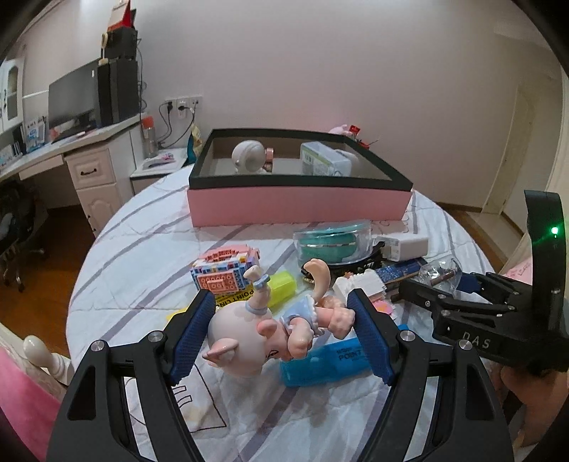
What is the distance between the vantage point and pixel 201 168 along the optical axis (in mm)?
262

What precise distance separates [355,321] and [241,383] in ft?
0.26

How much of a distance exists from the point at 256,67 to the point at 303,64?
0.29 metres

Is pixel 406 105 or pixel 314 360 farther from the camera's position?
pixel 406 105

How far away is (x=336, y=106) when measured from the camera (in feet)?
4.12

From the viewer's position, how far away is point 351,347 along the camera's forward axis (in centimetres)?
12.4

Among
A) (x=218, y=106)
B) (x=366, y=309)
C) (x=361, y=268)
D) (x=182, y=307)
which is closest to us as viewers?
(x=366, y=309)

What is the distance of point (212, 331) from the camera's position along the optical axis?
0.300ft

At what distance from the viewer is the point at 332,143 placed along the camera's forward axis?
42.6 cm

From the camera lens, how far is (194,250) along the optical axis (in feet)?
0.66

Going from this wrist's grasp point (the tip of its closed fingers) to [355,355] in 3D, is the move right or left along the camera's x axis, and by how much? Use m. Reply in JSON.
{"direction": "right", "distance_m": 0.049}

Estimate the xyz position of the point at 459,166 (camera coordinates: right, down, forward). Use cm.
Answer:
(195.0, -73.0, 168.4)

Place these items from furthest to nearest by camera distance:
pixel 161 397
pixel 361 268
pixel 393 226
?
pixel 393 226
pixel 361 268
pixel 161 397

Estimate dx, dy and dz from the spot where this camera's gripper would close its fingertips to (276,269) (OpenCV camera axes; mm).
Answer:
(-2, -3, 62)

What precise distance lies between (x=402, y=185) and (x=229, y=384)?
0.28 m

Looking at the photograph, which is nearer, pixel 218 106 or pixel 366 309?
pixel 366 309

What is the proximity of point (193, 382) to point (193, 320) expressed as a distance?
6.3 centimetres

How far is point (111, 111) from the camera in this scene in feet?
2.44

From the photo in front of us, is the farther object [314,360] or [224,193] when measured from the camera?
[224,193]

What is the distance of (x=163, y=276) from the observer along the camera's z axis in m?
0.17

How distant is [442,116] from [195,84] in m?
1.99

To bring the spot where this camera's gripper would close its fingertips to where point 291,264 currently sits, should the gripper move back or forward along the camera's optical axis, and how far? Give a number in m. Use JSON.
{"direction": "forward", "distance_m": 0.069}

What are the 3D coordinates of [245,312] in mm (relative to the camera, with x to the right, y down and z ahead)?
(-15, 36, 95)

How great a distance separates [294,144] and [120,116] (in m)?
1.03

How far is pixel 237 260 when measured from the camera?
151 mm

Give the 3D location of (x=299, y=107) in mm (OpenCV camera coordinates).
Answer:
(129, -809, 1237)

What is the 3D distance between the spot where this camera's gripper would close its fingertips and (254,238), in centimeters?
10.1
